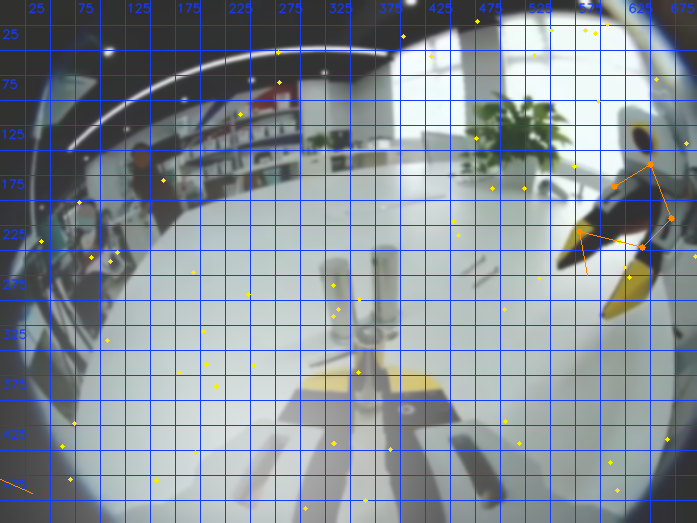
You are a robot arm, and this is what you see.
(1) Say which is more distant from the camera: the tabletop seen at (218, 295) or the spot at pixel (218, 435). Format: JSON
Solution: {"result": "tabletop seen at (218, 295)"}
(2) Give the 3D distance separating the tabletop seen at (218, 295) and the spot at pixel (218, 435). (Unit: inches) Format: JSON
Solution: {"result_in": 6.7}
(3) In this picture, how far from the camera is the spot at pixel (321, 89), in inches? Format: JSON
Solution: {"result_in": 165.6}
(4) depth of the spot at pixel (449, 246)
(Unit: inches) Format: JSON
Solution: {"result_in": 11.6}
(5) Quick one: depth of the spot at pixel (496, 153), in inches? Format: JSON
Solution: {"result_in": 24.4}
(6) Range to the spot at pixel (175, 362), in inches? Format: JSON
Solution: {"result_in": 5.7}
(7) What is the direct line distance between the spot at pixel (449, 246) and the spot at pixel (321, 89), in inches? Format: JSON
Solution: {"result_in": 228.4}
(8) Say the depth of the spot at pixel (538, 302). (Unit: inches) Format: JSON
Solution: {"result_in": 7.3}
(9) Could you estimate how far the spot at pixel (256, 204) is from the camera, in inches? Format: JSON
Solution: {"result_in": 23.9}
